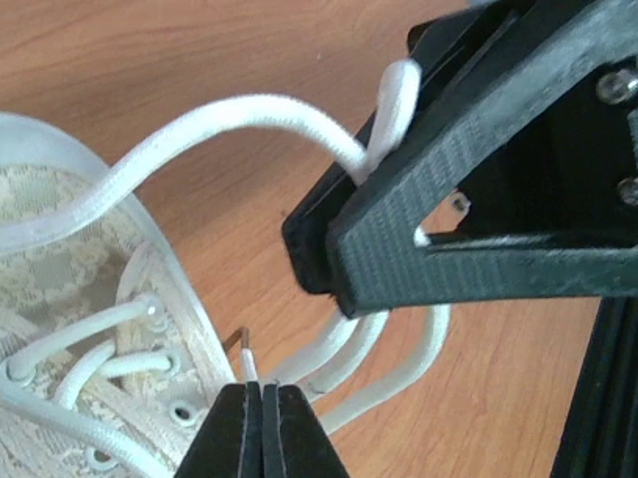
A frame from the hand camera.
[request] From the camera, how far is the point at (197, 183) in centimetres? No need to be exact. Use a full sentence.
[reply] The point at (197, 183) lies at roughly 28 cm from the camera.
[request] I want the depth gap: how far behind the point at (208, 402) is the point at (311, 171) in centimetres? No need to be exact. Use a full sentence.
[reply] Compared with the point at (208, 402), the point at (311, 171) is farther from the lens by 16 cm.
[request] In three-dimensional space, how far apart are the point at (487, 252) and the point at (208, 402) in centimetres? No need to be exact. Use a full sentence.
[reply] The distance of the point at (487, 252) from the point at (208, 402) is about 10 cm.
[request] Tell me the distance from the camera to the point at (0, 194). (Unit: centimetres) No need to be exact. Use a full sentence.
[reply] From where the picture was taken, the point at (0, 194) is about 17 cm away.
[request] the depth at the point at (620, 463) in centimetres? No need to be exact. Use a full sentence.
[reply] The range from the camera to the point at (620, 463) is 36 cm.
